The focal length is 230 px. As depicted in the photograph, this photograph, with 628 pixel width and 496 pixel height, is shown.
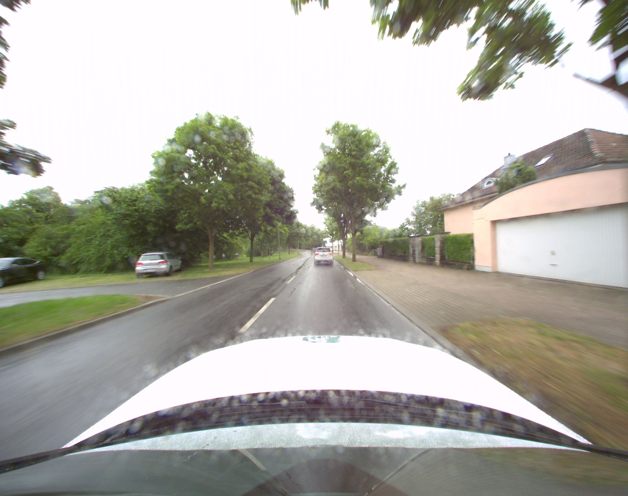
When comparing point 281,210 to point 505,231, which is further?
point 281,210

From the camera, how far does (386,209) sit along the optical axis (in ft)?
58.3

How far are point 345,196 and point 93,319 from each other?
1622 cm

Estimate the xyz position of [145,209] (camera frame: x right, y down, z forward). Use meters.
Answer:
(-11.37, -2.40, 15.41)

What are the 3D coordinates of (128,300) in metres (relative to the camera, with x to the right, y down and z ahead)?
(-5.36, 1.50, 6.63)

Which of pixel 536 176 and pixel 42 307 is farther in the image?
pixel 536 176

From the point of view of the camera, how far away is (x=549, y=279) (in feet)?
26.4

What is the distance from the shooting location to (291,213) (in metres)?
27.1

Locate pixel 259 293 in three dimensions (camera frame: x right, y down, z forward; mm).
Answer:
(-2013, 1597, 8090)

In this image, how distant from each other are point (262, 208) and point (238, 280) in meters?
13.7

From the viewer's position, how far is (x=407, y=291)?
7.49m

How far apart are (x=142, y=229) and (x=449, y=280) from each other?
19191 millimetres

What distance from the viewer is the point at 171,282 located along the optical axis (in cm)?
1172

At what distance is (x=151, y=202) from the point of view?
16.5 m

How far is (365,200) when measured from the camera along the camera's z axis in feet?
60.7

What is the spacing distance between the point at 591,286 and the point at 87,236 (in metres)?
27.0

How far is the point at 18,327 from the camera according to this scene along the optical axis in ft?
15.3

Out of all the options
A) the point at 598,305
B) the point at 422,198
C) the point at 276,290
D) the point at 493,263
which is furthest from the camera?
the point at 422,198

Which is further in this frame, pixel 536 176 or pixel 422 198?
pixel 422 198

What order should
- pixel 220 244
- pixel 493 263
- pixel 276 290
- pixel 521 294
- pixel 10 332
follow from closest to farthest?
1. pixel 10 332
2. pixel 521 294
3. pixel 276 290
4. pixel 493 263
5. pixel 220 244

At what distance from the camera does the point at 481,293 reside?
6465 millimetres

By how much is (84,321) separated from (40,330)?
2.06ft

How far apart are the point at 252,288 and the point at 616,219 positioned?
11.5m
